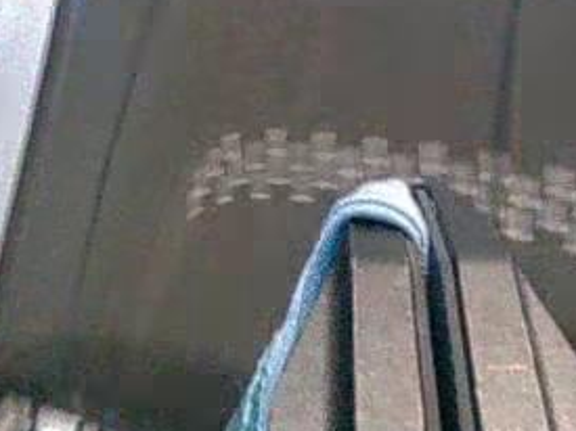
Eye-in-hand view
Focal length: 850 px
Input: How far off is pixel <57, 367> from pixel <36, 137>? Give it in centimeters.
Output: Best guess: 10.5 cm.
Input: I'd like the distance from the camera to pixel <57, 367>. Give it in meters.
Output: 0.395 m, roughly.
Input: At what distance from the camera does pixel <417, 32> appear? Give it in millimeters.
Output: That's 346 mm.
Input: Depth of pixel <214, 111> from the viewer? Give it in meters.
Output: It's roughly 0.379 m from the lens.
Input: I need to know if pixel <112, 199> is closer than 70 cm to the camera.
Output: Yes
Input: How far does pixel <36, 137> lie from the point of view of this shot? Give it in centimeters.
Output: 40.0 cm.
